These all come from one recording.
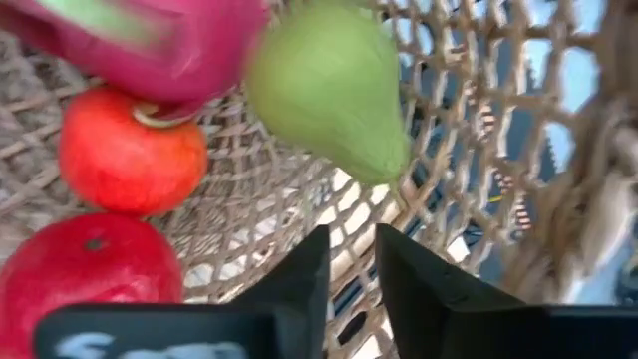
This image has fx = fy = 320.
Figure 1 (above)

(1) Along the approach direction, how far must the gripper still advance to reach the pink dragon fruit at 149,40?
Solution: 0.053 meters
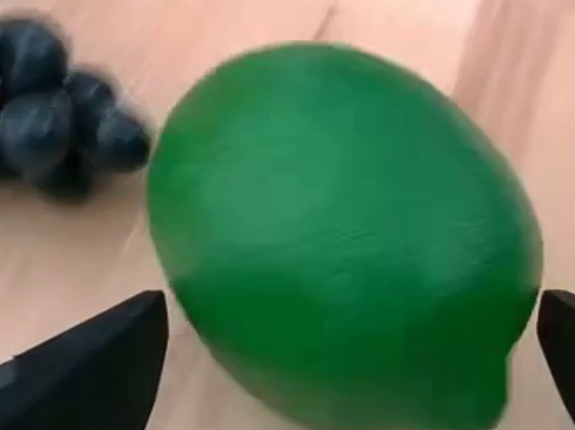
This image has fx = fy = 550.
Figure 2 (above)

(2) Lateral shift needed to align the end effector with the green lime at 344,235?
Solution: left: 0.004 meters
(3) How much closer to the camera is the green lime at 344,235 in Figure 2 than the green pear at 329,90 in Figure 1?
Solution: 0.059 meters
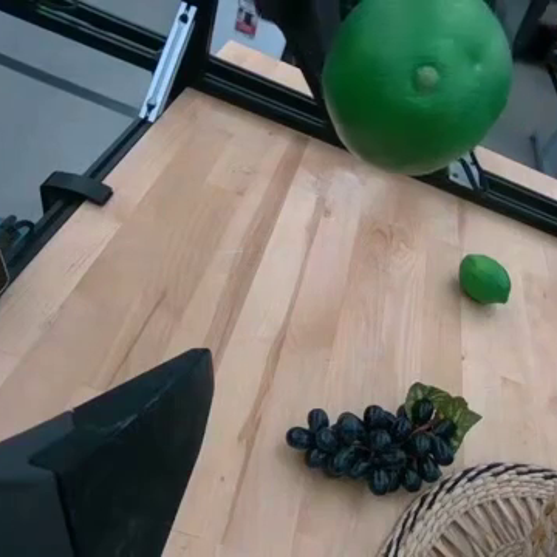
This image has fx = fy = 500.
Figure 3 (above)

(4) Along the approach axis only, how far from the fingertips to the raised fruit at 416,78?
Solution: 0.063 meters
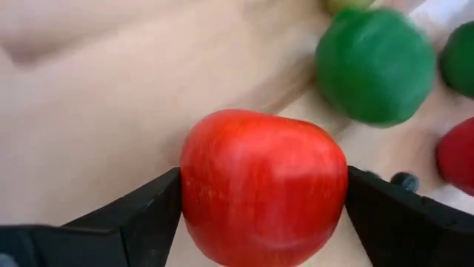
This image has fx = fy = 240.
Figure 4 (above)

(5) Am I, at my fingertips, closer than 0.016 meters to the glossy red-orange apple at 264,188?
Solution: no
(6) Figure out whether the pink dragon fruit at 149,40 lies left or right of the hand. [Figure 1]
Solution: left
